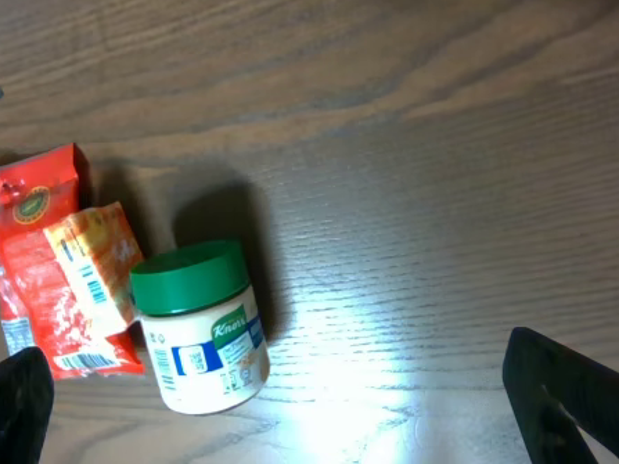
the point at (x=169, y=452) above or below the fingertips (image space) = below
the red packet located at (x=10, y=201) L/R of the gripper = left
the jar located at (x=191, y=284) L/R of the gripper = left
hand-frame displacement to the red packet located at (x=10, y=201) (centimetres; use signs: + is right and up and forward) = (-18, -5, 21)
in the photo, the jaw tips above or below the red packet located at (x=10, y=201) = below
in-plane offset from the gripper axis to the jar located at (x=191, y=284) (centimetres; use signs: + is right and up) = (-4, -6)
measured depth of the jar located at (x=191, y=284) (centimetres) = 23
